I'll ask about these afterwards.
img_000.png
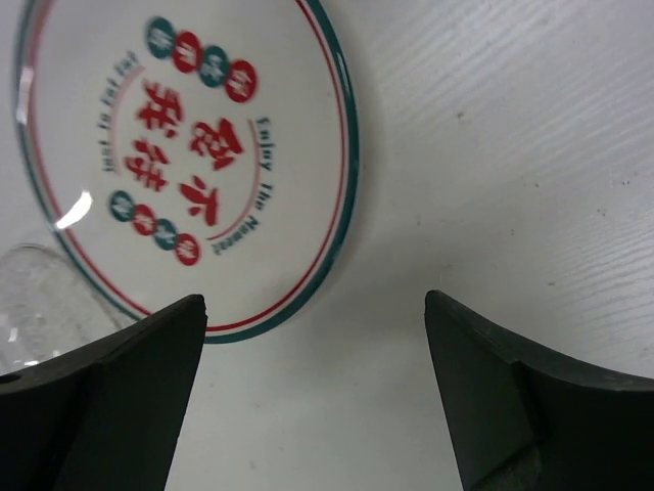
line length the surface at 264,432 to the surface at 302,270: 11.2 centimetres
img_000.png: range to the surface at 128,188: 23.2 centimetres
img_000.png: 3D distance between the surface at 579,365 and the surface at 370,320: 12.2 centimetres
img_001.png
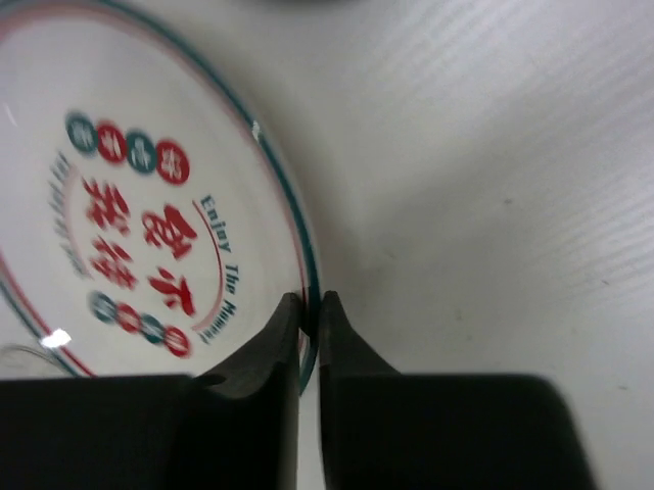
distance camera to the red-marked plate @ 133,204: 17.6 centimetres
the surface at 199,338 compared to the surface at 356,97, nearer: The surface at 356,97
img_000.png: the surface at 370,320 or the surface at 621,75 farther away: The surface at 370,320
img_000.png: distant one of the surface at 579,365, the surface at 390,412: The surface at 390,412
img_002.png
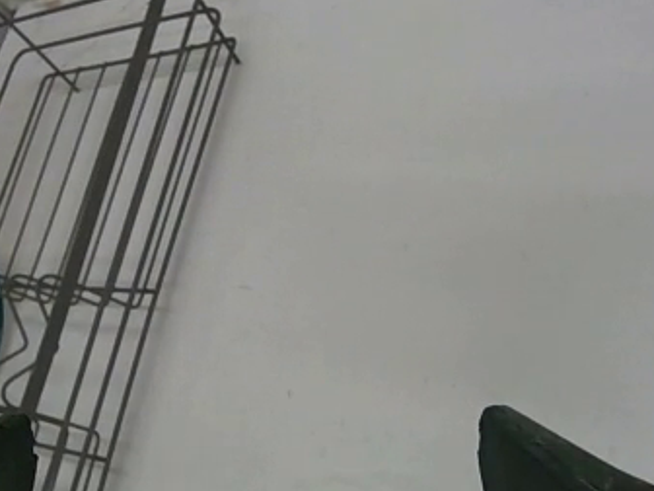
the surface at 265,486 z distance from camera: 41.0 centimetres
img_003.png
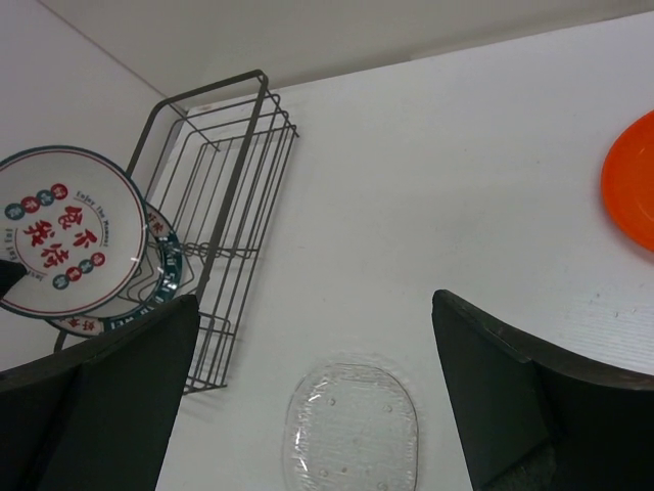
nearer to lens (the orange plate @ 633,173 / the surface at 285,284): The orange plate @ 633,173
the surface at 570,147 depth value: 37.3 centimetres
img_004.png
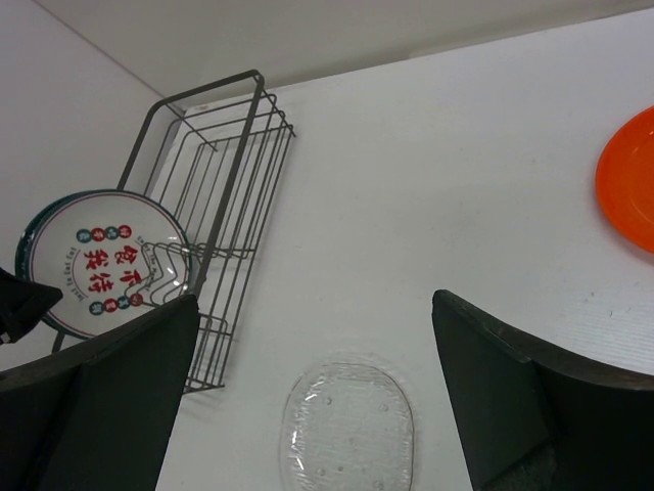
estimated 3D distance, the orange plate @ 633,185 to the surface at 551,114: 10.8 centimetres
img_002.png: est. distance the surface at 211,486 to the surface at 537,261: 21.7 centimetres
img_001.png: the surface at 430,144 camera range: 13.3 centimetres
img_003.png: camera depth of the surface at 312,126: 57.7 centimetres
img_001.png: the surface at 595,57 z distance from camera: 10.9 centimetres
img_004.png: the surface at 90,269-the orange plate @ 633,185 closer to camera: The orange plate @ 633,185
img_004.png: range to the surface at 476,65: 46.0 centimetres
